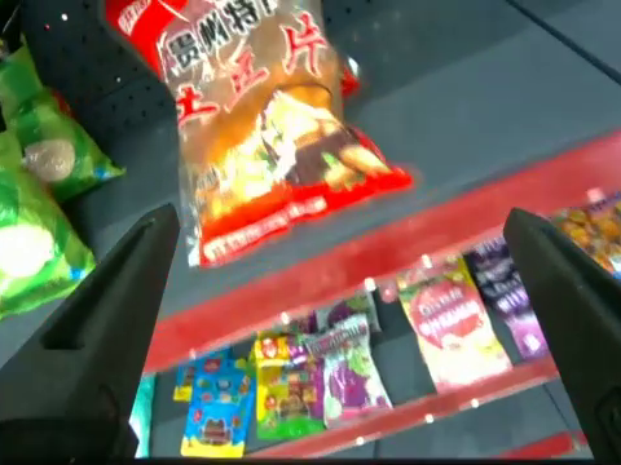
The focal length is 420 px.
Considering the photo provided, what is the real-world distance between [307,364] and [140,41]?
529 millimetres

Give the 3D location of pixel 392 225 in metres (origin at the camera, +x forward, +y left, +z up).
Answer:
(0.301, -0.057, 0.005)

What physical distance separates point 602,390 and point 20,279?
440 millimetres

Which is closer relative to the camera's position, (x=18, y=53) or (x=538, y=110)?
(x=538, y=110)

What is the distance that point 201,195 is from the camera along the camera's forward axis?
1.111ft

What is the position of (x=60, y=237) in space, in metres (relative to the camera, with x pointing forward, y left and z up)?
(0.391, 0.230, -0.004)

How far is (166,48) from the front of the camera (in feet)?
1.156

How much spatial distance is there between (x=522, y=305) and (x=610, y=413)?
0.601m

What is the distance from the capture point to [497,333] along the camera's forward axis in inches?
24.62

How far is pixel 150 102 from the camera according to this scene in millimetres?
524

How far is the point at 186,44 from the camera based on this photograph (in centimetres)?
35.0

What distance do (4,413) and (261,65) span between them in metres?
0.298

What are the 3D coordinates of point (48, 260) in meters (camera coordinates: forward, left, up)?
(0.385, 0.237, -0.025)

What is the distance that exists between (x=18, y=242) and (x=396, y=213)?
329 mm

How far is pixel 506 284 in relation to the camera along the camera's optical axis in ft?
2.139

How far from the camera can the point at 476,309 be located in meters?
0.633

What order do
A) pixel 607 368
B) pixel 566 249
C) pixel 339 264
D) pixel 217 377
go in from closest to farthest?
pixel 607 368
pixel 566 249
pixel 339 264
pixel 217 377

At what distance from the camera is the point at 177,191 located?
43.6 cm

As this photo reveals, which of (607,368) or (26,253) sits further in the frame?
(26,253)

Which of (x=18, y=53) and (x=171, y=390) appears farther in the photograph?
(x=171, y=390)

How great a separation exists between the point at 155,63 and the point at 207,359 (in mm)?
554

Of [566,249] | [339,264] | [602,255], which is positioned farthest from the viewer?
[602,255]

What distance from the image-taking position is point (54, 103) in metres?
0.479
